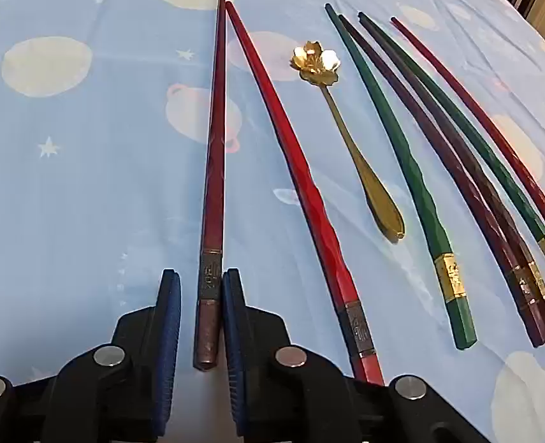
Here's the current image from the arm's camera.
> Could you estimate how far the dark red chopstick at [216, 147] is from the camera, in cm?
~16.2 cm
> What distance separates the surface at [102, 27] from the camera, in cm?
~19.1 cm
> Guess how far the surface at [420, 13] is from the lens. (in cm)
~30.2 cm
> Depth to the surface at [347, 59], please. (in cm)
~22.4 cm
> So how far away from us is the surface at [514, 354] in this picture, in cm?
~14.4 cm
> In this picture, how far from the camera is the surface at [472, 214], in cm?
~17.9 cm
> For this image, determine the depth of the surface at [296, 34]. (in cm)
~22.6 cm
